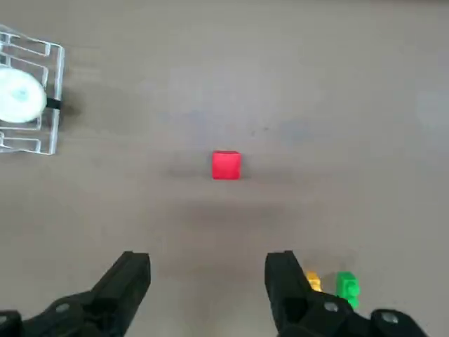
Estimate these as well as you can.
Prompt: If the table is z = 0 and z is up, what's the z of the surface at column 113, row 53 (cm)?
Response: ~0.0cm

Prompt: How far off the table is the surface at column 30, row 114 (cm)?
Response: ~11.1cm

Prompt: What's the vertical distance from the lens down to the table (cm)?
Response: ~59.1cm

